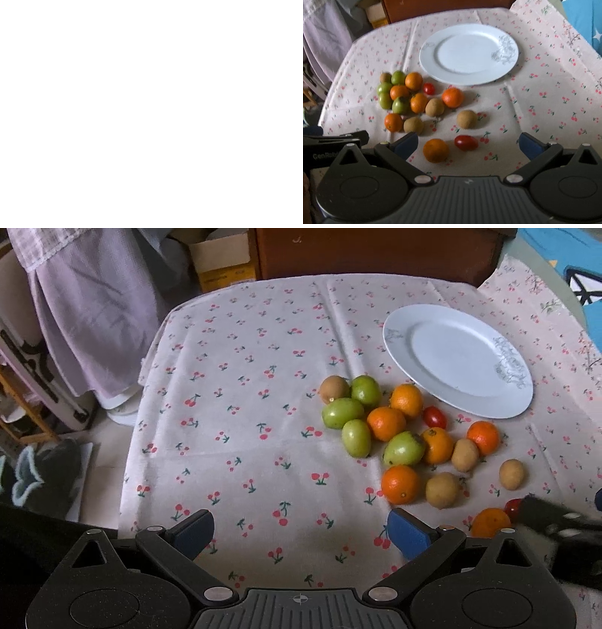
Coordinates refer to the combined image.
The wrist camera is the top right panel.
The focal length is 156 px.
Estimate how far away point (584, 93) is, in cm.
23.5
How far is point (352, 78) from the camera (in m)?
0.307
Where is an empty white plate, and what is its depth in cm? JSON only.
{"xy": [468, 53], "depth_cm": 31.4}
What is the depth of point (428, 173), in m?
0.181
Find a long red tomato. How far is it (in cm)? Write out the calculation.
Location: (466, 143)
Edge pixels: (454, 143), (478, 143)
Size in pixels = 478 - 454 = 24 px
Physical size ≈ 3.0 cm
Distance from the camera = focal length × physical size / size in pixels = 156 × 3.0 / 24 = 19.5 cm
